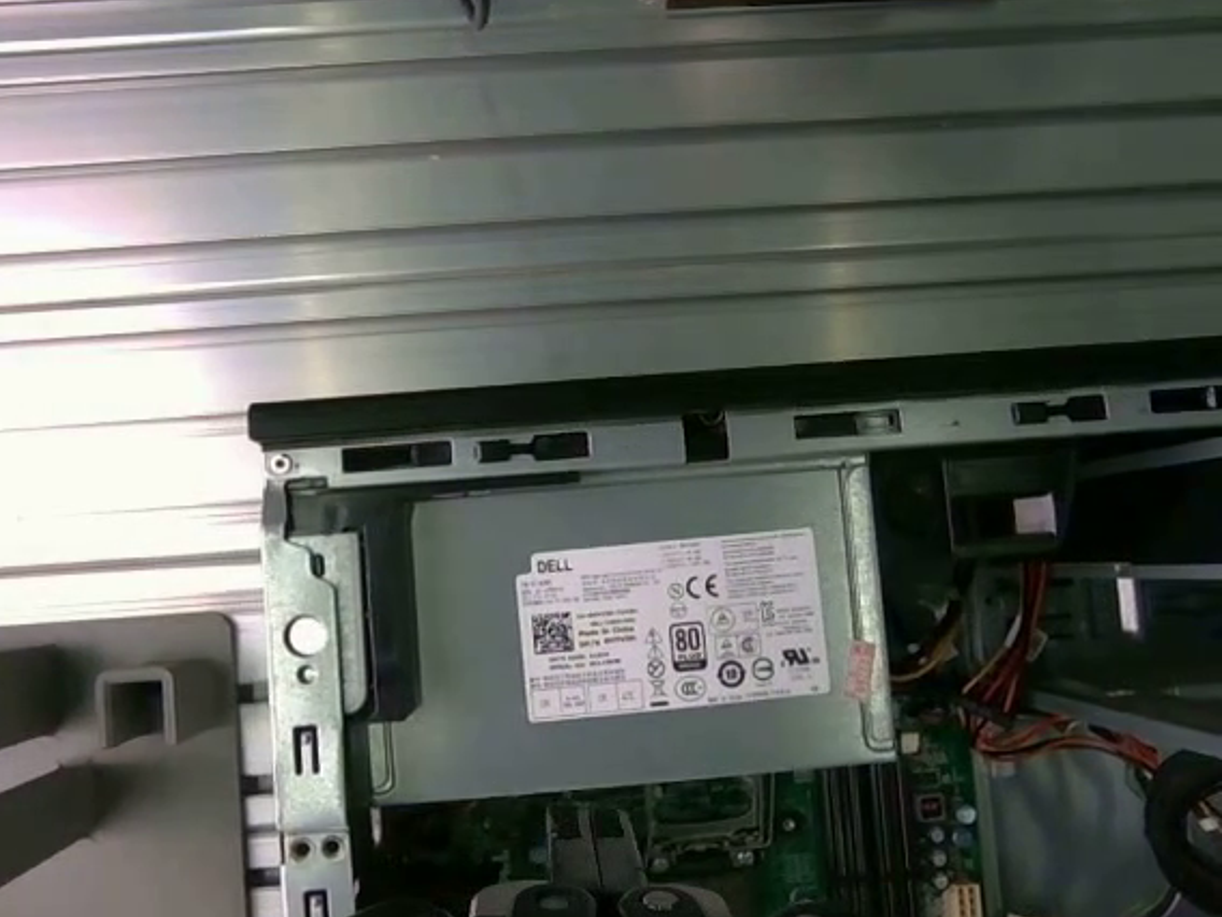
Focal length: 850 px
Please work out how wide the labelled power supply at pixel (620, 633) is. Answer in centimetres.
Around 8.9 centimetres
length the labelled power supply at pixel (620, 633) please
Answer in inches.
Around 5.3 inches
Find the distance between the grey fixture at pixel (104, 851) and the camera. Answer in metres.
Around 0.359 metres
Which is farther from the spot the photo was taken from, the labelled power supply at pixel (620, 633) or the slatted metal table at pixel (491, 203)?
The slatted metal table
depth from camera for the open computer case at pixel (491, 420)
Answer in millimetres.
Around 208 millimetres
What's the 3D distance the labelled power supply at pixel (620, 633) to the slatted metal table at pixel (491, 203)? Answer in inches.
Around 9.6 inches
